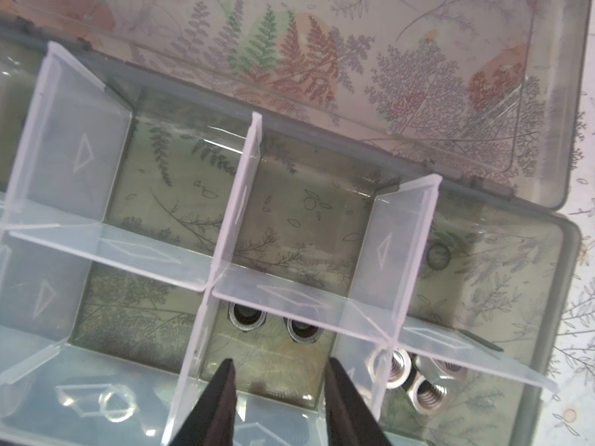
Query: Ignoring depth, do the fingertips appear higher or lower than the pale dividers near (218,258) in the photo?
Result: Lower.
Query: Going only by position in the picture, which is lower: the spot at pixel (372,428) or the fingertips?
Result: The spot at pixel (372,428).
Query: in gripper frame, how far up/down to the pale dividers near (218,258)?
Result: Up by 0.036 meters.
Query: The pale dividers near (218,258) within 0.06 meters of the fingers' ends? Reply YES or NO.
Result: YES.
